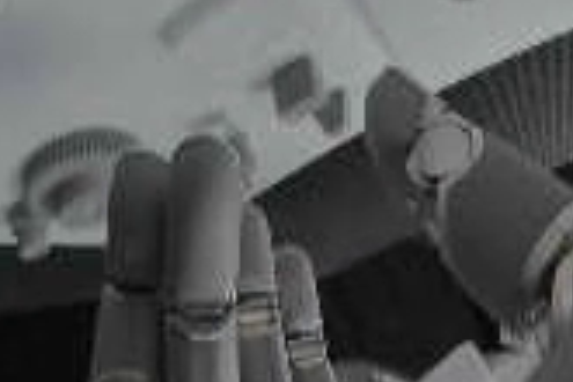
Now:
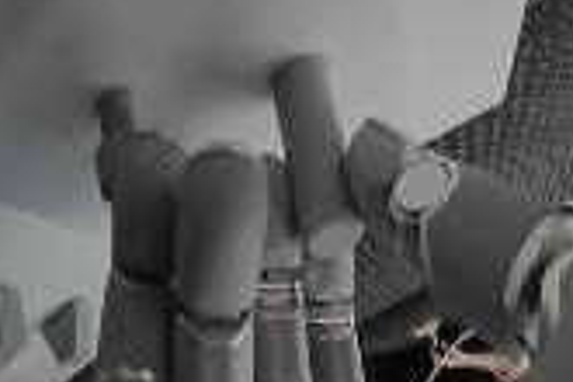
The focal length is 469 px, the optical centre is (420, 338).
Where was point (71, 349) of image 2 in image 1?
[336, 124]
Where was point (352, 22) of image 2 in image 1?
out of view
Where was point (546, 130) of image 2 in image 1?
out of view
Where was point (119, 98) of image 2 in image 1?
out of view
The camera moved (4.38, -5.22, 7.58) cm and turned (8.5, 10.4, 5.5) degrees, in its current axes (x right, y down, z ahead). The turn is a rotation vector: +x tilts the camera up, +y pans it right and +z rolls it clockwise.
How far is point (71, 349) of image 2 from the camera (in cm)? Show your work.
Same point in image 1: (336, 124)
Lens distortion: too large to triangulate
Depth by eye ≈ 14.9 cm
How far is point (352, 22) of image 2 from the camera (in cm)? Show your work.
Same point in image 1: out of view, so can't triangulate
Depth by eye ≈ 11.7 cm
